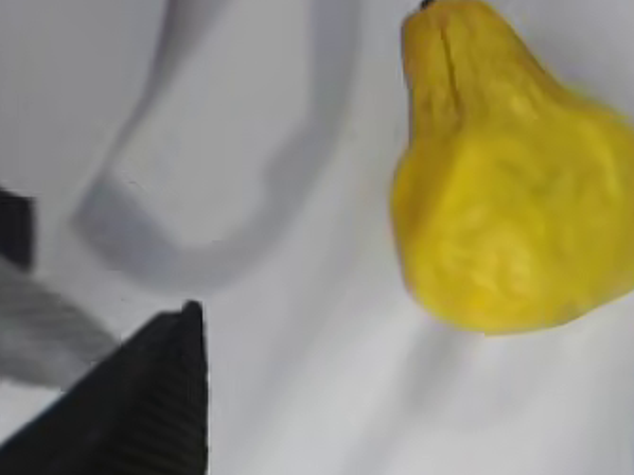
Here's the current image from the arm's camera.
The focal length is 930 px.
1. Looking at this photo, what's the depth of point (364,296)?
about 28 centimetres
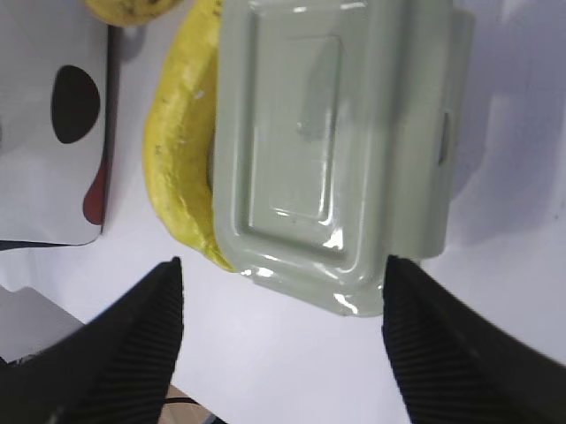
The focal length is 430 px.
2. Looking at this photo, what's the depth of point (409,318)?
about 10 centimetres
